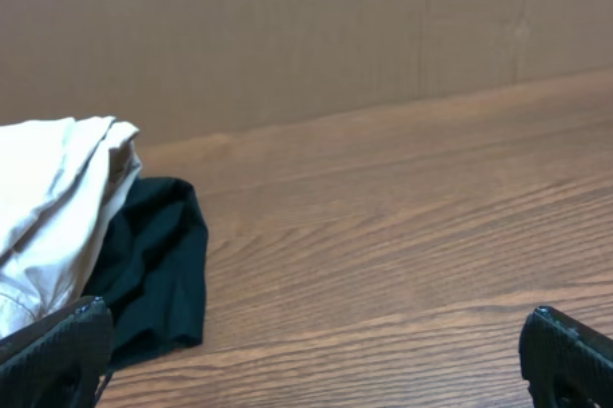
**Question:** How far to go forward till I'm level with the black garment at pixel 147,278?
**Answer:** approximately 19.1 cm

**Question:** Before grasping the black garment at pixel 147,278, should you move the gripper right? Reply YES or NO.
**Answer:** NO

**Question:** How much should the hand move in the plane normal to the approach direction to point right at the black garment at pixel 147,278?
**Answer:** 13.2 cm to the left, then 15.1 cm down

